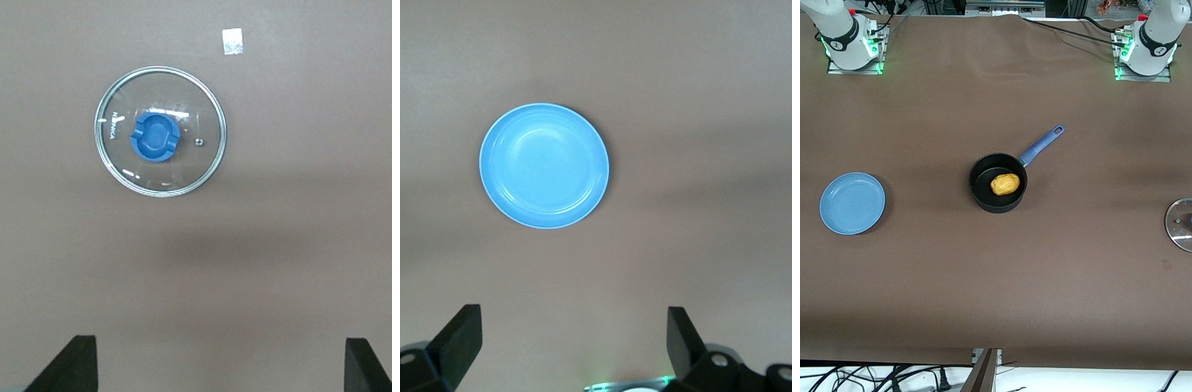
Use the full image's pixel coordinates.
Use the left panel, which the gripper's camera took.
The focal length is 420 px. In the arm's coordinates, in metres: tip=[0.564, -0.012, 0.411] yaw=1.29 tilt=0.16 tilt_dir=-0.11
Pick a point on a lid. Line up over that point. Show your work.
Lid: pixel (160, 132)
Where the gripper would land: (233, 155)
Offset right in the picture: about -0.090 m
Offset up in the picture: about 0.038 m
Picture right, in the arm's axes = (cos(yaw), sin(yaw)) = (cos(1.29), sin(1.29)) = (0.277, 0.961)
Picture up, in the arm's axes = (-sin(yaw), cos(yaw)) = (-0.961, 0.277)
Move = offset right * picture right + offset up * picture up = -0.090 * (0.277, 0.961) + 0.038 * (-0.961, 0.277) = (-0.061, -0.076) m
Goal = tip + move = (0.564, -0.012) + (-0.061, -0.076) = (0.503, -0.088) m
Length of the move = sqrt((-0.061)^2 + (-0.076)^2) = 0.097 m
Lined up already (within 0.02 m)? 0.097 >= 0.02, so no
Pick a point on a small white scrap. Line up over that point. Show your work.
Small white scrap: pixel (233, 42)
Where the gripper would land: (233, 155)
Offset right in the picture: about 0.006 m
Offset up in the picture: about 0.146 m
Picture right, in the arm's axes = (cos(yaw), sin(yaw)) = (cos(1.29), sin(1.29)) = (0.277, 0.961)
Picture up, in the arm's axes = (-sin(yaw), cos(yaw)) = (-0.961, 0.277)
Move = offset right * picture right + offset up * picture up = 0.006 * (0.277, 0.961) + 0.146 * (-0.961, 0.277) = (-0.139, 0.046) m
Goal = tip + move = (0.564, -0.012) + (-0.139, 0.046) = (0.425, 0.034) m
Length of the move = sqrt((-0.139)^2 + 0.046^2) = 0.146 m
Lined up already (within 0.02 m)? 0.146 >= 0.02, so no
